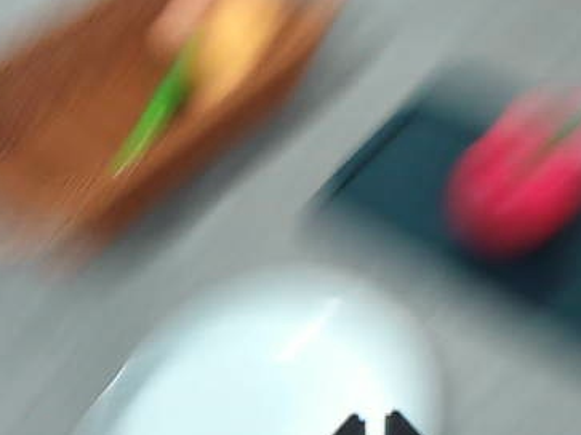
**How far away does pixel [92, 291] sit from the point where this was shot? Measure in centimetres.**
Looks like 49.6 centimetres.

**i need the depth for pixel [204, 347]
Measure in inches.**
It's 17.4 inches away.

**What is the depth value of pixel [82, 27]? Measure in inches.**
It's 24.2 inches away.

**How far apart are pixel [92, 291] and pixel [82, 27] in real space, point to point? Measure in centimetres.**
approx 23.6 centimetres

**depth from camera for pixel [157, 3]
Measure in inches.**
25.6 inches, roughly.

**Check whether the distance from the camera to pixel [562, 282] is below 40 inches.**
Yes.

